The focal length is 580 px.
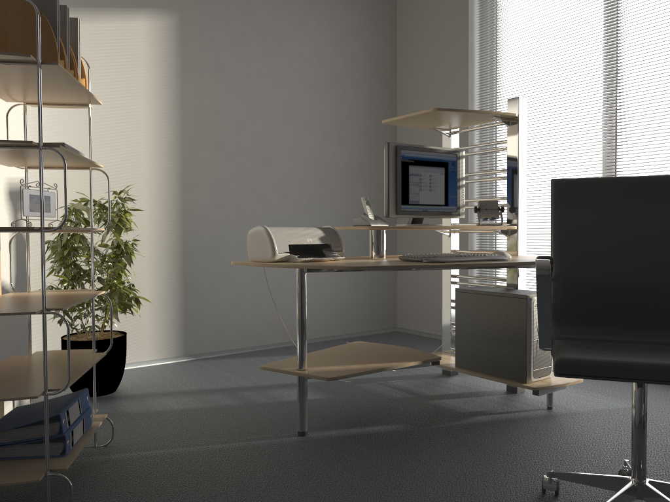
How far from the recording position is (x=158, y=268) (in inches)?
150

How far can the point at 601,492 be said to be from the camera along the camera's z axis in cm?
191

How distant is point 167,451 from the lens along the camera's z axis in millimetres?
2287

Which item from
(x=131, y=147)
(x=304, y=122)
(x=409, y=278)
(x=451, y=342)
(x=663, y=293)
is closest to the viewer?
(x=663, y=293)

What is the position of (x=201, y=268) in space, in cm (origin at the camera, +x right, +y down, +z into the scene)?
(-92, 12, 400)

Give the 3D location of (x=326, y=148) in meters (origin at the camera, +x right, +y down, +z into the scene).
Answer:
(-0.07, -0.81, 4.60)

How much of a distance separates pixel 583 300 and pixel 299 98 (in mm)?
3050

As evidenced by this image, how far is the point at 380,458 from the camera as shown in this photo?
2.20 metres

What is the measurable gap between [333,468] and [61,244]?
1.81m

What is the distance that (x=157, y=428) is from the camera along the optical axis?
2556mm

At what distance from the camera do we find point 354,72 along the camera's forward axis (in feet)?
15.6

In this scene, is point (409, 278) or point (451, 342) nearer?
point (451, 342)

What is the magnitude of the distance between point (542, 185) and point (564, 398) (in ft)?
5.52

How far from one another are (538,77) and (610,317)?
258 centimetres

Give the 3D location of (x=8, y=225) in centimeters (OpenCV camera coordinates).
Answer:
(-137, -11, 243)

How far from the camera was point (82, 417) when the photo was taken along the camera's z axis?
2.07m

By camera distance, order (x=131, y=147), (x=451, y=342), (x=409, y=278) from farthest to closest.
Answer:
(x=409, y=278)
(x=131, y=147)
(x=451, y=342)

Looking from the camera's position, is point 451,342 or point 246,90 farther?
point 246,90

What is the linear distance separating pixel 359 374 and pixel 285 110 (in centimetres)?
257

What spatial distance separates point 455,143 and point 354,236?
155cm

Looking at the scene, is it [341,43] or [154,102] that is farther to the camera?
[341,43]

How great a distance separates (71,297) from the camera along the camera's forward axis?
2.09m

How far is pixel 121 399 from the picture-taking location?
9.90ft
